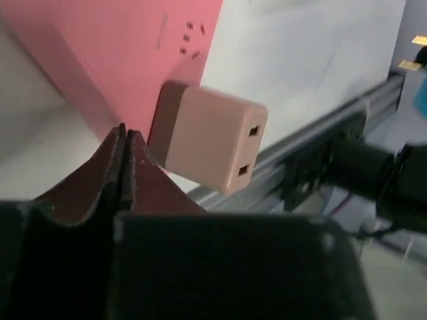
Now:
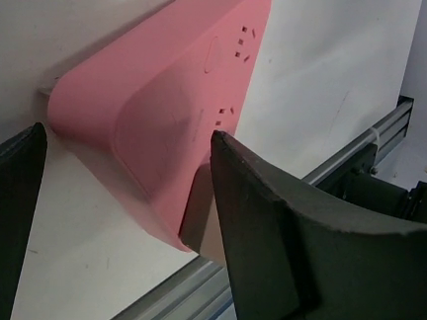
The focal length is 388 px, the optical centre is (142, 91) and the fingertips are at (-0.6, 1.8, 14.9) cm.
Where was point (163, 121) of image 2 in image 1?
[118, 11]
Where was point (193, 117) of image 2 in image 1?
[155, 18]
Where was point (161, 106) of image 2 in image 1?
out of view
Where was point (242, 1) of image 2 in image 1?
out of view
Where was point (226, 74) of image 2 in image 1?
out of view
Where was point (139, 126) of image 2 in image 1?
[89, 5]
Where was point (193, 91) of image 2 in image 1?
out of view
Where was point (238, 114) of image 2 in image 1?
[210, 37]
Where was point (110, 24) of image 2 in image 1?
out of view
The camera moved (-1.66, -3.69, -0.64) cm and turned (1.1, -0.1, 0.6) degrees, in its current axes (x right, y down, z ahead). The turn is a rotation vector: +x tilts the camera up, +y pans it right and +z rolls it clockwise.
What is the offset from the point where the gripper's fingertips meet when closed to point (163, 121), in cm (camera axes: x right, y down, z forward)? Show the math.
Match in image 1: (118, 11)
Lens distortion: small
Corrected for the turn = (118, 11) rotated by (-1.1, 0.1, -0.6) degrees = (118, 19)
Disparity in y = 19 - 121 = -102 px
Pixels from centre = 19 - 91 = -72 px
Depth = (focal length · move down - pixels from centre · move ahead) / disparity = (388 · (-3.69) - (-72) · (-0.64)) / (-102) = (-1431.72 - 46.08) / (-102) = -1477.8 / (-102) = 14.5 cm
Right of the camera = (x - centre x) · depth / focal length = (163 - 142) · 14.5 / 388 = 0.8 cm
Down from the camera = (y - centre y) · depth / focal length = (121 - 91) · 14.5 / 388 = 1.1 cm
Offset = (right, down, depth) - fingertips = (0.8, 1.1, 14.5) - (-0.6, 1.8, 14.9) = (1.4, -0.7, -0.4) cm
Would the fingertips close on that exact spot? yes
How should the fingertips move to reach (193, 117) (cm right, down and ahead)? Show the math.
Match in image 1: (155, 18)
Lens distortion: small
Corrected for the turn = (155, 18) rotated by (-1.1, 0.1, -0.6) degrees = (155, 26)
Disparity in y = 26 - 117 = -91 px
Pixels from centre = 26 - 91 = -65 px
Depth = (focal length · move down - pixels from centre · move ahead) / disparity = (388 · (-3.69) - (-65) · (-0.64)) / (-91) = (-1431.72 - 41.6) / (-91) = -1473.32 / (-91) = 16.2 cm
Right of the camera = (x - centre x) · depth / focal length = (193 - 142) · 16.2 / 388 = 2.1 cm
Down from the camera = (y - centre y) · depth / focal length = (117 - 91) · 16.2 / 388 = 1.1 cm
Offset = (right, down, depth) - fingertips = (2.1, 1.1, 16.2) - (-0.6, 1.8, 14.9) = (2.7, -0.7, 1.3) cm
Would the fingertips close on that exact spot? maybe
